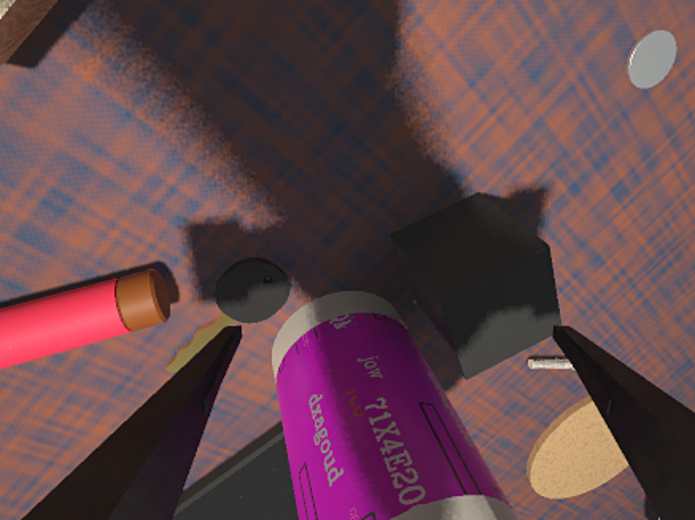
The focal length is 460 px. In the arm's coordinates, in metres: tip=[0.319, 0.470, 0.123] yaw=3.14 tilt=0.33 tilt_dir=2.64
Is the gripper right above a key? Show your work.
Key: pixel (239, 302)
Going straight down, the gripper lands at: (346, 239)
Error right in the image ≈ -0.044 m
Error up in the image ≈ -0.019 m
Image right, in the arm's axes = (cos(yaw), sin(yaw)) = (cos(3.14), sin(3.14)) = (-1.000, 0.002)
Image up, in the arm's axes = (-sin(yaw), cos(yaw)) = (-0.002, -1.000)
Move = error right * image right + error up * image up = -0.044 * (-1.000, 0.002) + (-0.019) * (-0.002, -1.000) = (0.044, 0.019) m
Target = tip + move = (0.319, 0.470) + (0.044, 0.019) = (0.363, 0.489) m
Length of the move = sqrt(0.044^2 + 0.019^2) = 0.048 m
Lined up (within 0.02 m)? 0.048 >= 0.02, so no
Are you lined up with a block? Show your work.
Block: pixel (479, 282)
Going straight down, the gripper lands at: (346, 239)
Error right in the image ≈ 0.032 m
Error up in the image ≈ 0.003 m
Image right, in the arm's axes = (cos(yaw), sin(yaw)) = (cos(3.14), sin(3.14)) = (-1.000, 0.002)
Image up, in the arm's axes = (-sin(yaw), cos(yaw)) = (-0.002, -1.000)
Move = error right * image right + error up * image up = 0.032 * (-1.000, 0.002) + 0.003 * (-0.002, -1.000) = (-0.032, -0.003) m
Target = tip + move = (0.319, 0.470) + (-0.032, -0.003) = (0.287, 0.467) m
Length of the move = sqrt((-0.032)^2 + (-0.003)^2) = 0.032 m
Lined up (within 0.02 m)? 0.032 >= 0.02, so no
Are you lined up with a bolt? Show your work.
Bolt: pixel (549, 364)
Going straight down, the gripper lands at: (346, 239)
Error right in the image ≈ 0.108 m
Error up in the image ≈ -0.093 m
Image right, in the arm's axes = (cos(yaw), sin(yaw)) = (cos(3.14), sin(3.14)) = (-1.000, 0.002)
Image up, in the arm's axes = (-sin(yaw), cos(yaw)) = (-0.002, -1.000)
Move = error right * image right + error up * image up = 0.108 * (-1.000, 0.002) + (-0.093) * (-0.002, -1.000) = (-0.108, 0.093) m
Target = tip + move = (0.319, 0.470) + (-0.108, 0.093) = (0.211, 0.563) m
Length of the move = sqrt((-0.108)^2 + 0.093^2) = 0.143 m
Lined up (within 0.02 m)? 0.143 >= 0.02, so no
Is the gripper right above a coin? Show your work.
Coin: pixel (651, 59)
Going straight down, the gripper lands at: (346, 239)
Error right in the image ≈ 0.127 m
Error up in the image ≈ 0.061 m
Image right, in the arm's axes = (cos(yaw), sin(yaw)) = (cos(3.14), sin(3.14)) = (-1.000, 0.002)
Image up, in the arm's axes = (-sin(yaw), cos(yaw)) = (-0.002, -1.000)
Move = error right * image right + error up * image up = 0.127 * (-1.000, 0.002) + 0.061 * (-0.002, -1.000) = (-0.127, -0.061) m
Target = tip + move = (0.319, 0.470) + (-0.127, -0.061) = (0.192, 0.409) m
Length of the move = sqrt((-0.127)^2 + (-0.061)^2) = 0.141 m
Lined up (within 0.02 m)? 0.141 >= 0.02, so no
